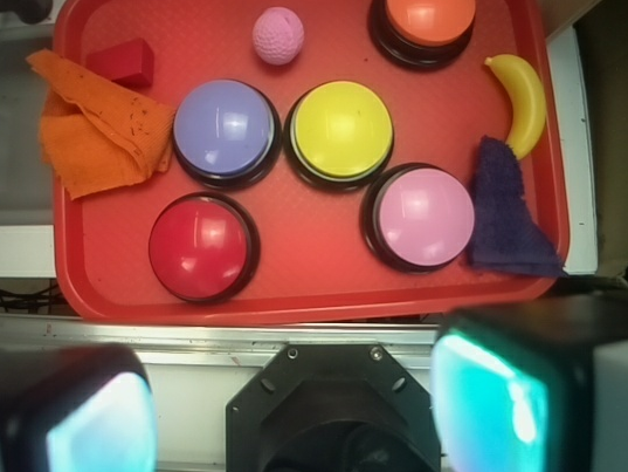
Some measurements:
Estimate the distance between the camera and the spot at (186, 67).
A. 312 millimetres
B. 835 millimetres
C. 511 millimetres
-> A
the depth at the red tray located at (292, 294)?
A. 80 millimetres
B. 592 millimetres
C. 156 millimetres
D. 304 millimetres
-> D
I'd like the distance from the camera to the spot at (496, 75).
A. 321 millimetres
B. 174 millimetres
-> A
